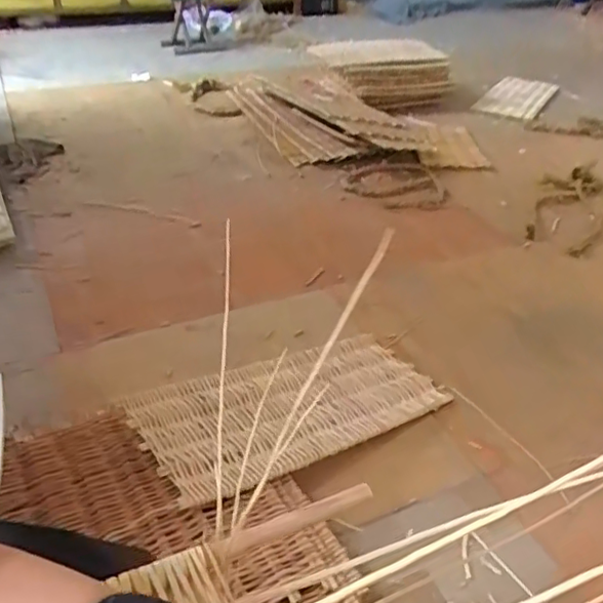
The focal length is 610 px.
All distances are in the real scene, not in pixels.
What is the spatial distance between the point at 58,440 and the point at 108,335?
0.36m

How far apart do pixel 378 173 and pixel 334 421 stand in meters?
0.99

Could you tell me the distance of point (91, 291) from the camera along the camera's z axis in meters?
1.41

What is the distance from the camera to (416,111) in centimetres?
214.7

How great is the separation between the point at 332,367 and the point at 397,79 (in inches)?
51.96

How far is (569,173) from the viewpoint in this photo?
5.734ft

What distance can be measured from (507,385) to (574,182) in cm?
82.6

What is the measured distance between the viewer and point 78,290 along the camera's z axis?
1383mm

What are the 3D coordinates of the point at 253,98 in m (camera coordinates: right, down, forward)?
(-0.175, -0.744, 2.253)

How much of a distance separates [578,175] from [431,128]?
516 millimetres

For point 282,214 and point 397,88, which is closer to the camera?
point 282,214

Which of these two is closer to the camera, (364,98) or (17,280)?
(17,280)

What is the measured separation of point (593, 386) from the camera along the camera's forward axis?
1205 millimetres

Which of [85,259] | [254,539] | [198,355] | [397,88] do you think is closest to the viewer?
[254,539]

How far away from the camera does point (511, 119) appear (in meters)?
2.06

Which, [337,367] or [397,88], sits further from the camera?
[397,88]

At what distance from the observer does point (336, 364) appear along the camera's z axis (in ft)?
3.77

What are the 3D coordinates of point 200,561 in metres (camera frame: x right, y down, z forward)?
(-0.070, 0.181, 0.427)

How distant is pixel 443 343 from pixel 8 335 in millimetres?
836

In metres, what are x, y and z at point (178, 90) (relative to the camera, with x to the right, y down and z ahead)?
(-0.464, -0.798, 2.324)

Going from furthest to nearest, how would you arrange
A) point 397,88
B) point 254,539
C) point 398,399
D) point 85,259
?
point 397,88 → point 85,259 → point 398,399 → point 254,539

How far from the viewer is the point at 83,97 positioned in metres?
1.77

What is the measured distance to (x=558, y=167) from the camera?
1.78 metres
